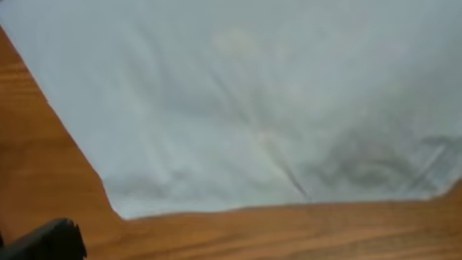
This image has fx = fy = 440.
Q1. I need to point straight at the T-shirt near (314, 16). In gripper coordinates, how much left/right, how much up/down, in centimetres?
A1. Go 2.2 cm right and 2.7 cm down.

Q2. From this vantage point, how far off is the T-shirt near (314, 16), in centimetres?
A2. It's about 35.9 cm away.

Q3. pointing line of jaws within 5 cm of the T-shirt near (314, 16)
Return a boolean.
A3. true

